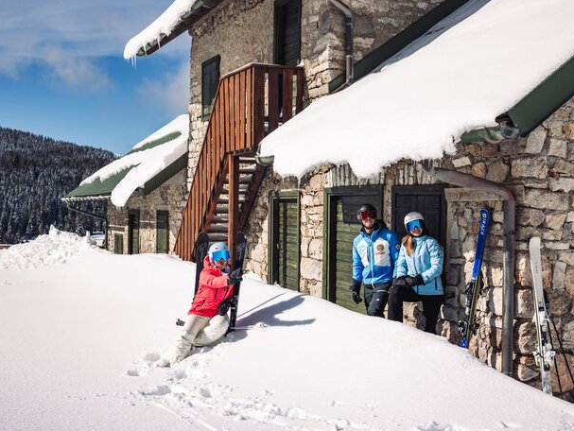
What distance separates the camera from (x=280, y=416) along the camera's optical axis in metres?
4.23

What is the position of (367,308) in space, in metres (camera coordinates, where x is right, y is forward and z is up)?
(0.90, 6.81, -1.04)

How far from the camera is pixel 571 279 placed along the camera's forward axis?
5.67 metres

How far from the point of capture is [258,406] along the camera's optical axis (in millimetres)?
4375

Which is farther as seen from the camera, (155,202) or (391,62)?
(155,202)

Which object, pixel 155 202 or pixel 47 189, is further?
pixel 47 189

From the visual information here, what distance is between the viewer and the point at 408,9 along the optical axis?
9.09 m

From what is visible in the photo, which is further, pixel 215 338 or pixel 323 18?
pixel 323 18

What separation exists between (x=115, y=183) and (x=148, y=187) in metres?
4.12

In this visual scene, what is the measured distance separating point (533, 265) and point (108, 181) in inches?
617

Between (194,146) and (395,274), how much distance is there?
8.47m

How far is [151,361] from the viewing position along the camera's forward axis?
576cm

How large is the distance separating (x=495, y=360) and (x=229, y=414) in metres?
2.84

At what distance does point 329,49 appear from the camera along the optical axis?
8688mm

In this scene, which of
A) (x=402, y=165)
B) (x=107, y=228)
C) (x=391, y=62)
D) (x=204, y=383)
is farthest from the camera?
(x=107, y=228)

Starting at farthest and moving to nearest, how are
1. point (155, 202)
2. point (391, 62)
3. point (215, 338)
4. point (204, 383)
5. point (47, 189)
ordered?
point (47, 189) > point (155, 202) > point (391, 62) > point (215, 338) > point (204, 383)

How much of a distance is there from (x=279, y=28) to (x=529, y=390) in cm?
753

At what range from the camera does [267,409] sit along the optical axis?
430 cm

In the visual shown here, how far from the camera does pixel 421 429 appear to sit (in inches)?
156

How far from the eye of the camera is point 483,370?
15.6 ft

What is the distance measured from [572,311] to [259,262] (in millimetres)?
6092

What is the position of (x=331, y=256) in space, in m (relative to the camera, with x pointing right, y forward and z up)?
(0.63, 8.68, -0.59)

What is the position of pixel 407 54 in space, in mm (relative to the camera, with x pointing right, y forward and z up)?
(1646, 8329, 2210)
